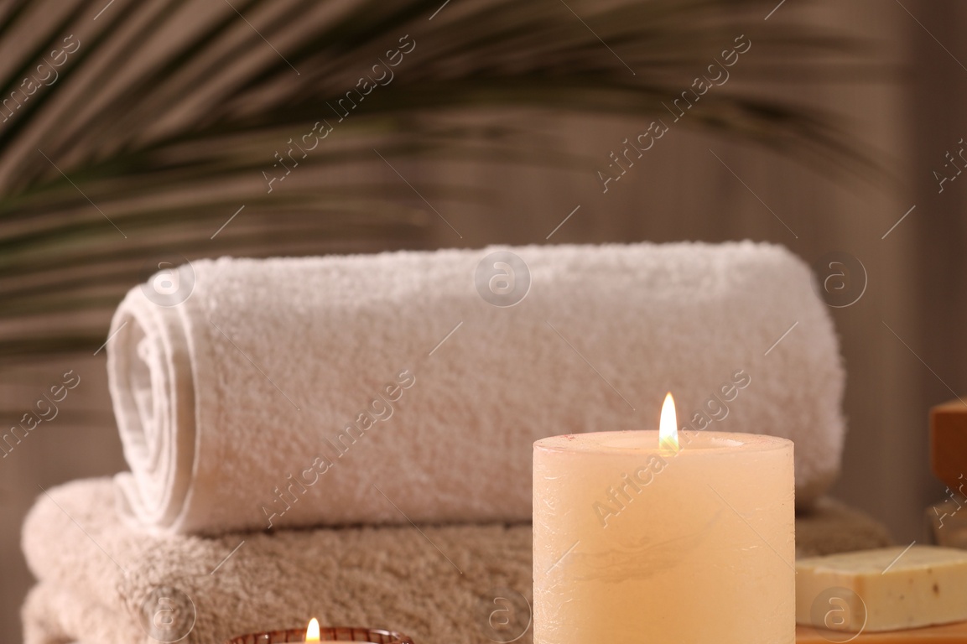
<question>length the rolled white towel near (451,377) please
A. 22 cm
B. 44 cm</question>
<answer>A</answer>
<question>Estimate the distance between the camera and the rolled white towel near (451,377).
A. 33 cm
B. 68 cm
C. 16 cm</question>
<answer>B</answer>
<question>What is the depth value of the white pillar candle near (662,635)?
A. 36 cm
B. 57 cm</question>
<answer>B</answer>
